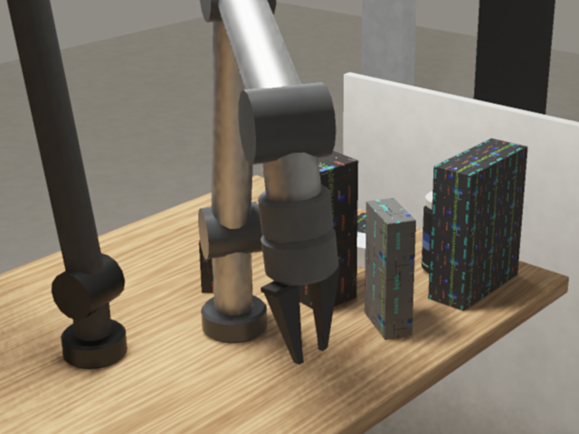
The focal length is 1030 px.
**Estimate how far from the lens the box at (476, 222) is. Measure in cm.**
around 147 centimetres

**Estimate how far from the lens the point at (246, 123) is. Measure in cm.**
around 98 centimetres

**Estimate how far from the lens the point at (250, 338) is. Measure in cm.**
around 144 centimetres

